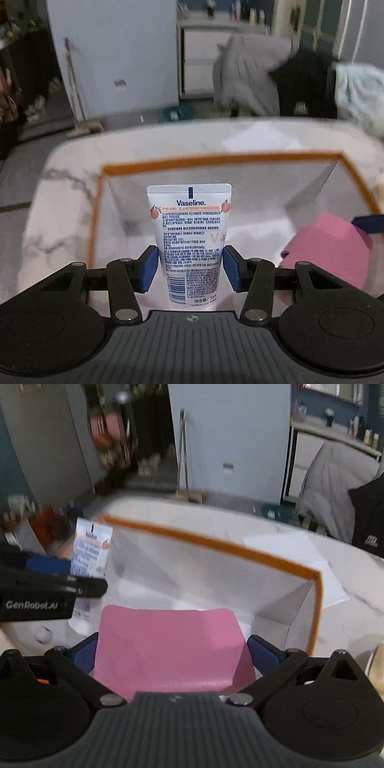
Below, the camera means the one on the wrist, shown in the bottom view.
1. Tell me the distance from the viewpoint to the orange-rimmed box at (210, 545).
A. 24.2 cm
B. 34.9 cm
A. 24.2 cm
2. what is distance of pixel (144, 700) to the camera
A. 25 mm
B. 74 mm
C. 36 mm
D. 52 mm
D. 52 mm
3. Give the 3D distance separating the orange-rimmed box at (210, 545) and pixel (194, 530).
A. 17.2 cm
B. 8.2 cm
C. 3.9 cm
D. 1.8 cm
A. 17.2 cm
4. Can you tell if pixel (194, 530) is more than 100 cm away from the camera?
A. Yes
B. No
B. No
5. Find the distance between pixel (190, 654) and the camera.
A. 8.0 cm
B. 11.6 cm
B. 11.6 cm
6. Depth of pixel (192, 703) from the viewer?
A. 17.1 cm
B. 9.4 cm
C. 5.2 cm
C. 5.2 cm
